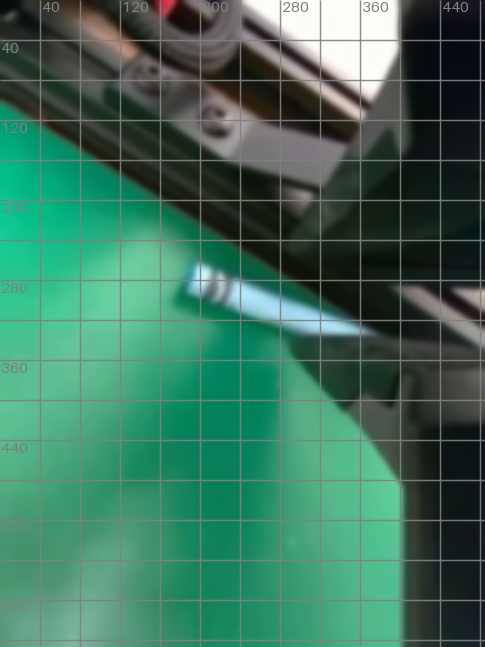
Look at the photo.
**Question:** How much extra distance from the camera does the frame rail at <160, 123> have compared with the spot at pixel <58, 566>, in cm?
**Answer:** 2.4 cm

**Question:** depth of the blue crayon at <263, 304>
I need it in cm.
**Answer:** 12.2 cm

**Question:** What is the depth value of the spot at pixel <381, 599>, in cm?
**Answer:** 10.7 cm

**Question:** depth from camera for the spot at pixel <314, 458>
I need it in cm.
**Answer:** 11.4 cm

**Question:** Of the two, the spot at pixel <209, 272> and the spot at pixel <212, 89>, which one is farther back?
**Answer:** the spot at pixel <212, 89>

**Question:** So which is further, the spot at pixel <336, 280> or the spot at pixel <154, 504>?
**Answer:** the spot at pixel <336, 280>

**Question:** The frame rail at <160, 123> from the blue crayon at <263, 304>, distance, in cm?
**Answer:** 5.4 cm

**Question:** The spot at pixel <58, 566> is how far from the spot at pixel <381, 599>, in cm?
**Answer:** 7.6 cm

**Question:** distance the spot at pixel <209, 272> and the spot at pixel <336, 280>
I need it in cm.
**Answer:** 3.8 cm

